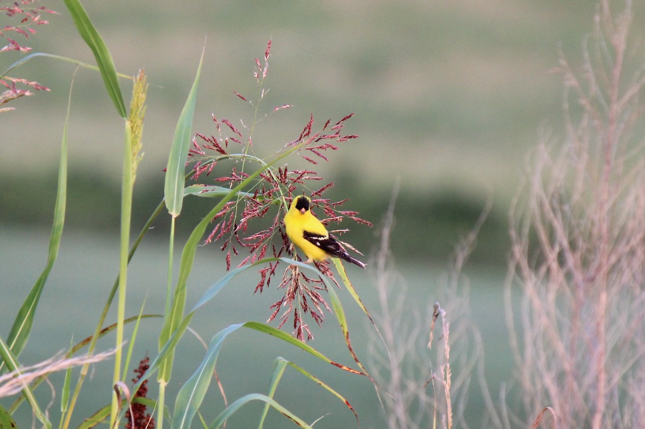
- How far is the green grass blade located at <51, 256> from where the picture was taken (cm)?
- ~88.9cm
